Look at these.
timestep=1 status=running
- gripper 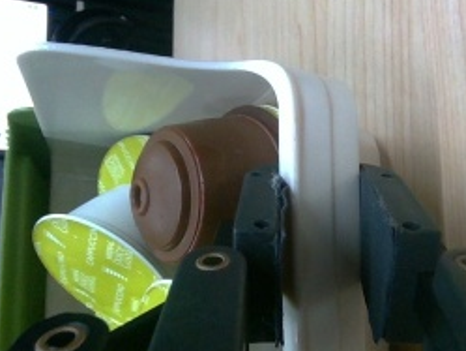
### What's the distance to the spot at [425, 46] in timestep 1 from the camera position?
133 mm

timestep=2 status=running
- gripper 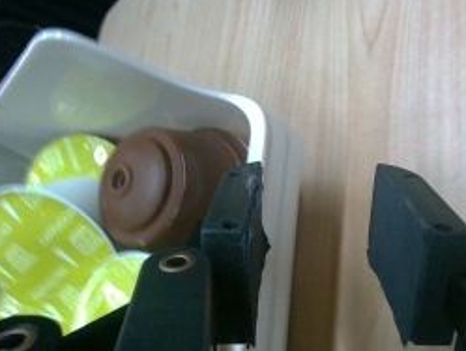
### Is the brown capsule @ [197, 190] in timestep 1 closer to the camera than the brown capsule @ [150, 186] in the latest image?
yep

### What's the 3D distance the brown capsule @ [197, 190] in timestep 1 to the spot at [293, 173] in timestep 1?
22 mm

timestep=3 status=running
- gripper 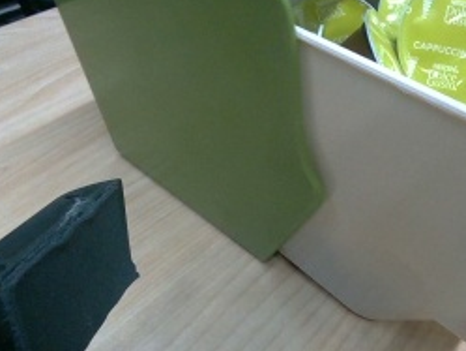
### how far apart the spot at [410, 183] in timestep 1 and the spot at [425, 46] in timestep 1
47 mm

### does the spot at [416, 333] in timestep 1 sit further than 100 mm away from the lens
nope

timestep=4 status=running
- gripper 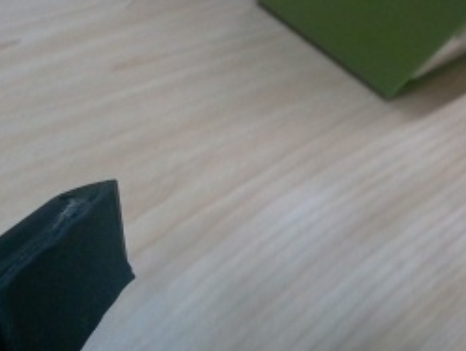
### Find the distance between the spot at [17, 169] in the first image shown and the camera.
171 mm

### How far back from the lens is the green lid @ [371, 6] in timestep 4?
180 mm

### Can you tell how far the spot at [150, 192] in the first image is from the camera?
99 mm

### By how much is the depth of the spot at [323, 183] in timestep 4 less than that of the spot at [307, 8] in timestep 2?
51 mm

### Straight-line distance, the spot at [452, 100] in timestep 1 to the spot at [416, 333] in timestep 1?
82 mm

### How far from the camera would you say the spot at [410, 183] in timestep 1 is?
137 mm

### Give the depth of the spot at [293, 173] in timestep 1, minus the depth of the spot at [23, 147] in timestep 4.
-108 mm

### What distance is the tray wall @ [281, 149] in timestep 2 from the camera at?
128 mm

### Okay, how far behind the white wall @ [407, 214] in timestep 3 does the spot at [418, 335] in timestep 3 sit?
61 mm

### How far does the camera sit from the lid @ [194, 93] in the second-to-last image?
148 mm

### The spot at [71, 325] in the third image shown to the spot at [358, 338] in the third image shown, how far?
122 mm

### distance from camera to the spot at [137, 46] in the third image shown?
161 mm

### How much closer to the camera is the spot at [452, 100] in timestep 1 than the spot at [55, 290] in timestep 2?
25 mm

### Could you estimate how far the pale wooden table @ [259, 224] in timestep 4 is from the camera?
156 mm

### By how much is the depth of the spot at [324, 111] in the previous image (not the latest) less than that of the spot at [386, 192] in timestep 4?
64 mm

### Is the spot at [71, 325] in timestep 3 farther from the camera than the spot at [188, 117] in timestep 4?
nope

